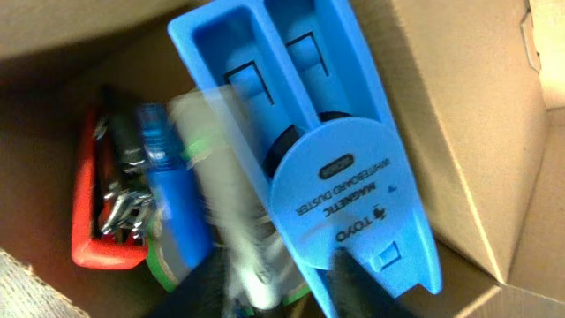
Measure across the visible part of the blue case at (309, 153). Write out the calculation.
Actual size ≈ 5.1 cm
Endpoints: (252, 182), (391, 113)
Size in the image = √((391 - 252)² + (182 - 113)²) = 155 px
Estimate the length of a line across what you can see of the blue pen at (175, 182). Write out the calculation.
Actual size ≈ 1.3 cm
Endpoints: (154, 192), (194, 175)
Size in the image = √((194 - 154)² + (192 - 175)²) = 43 px
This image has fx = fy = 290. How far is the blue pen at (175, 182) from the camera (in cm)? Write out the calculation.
Distance = focal length × actual size / size in the image = 290 × 1.3 / 43 = 8.8 cm
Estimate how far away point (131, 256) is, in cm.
8.5
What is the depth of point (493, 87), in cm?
13.5
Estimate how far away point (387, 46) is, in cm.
10.0
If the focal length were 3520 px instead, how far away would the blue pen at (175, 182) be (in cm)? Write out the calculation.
Distance = focal length × actual size / size in the image = 3520 × 1.3 / 43 = 106.4 cm
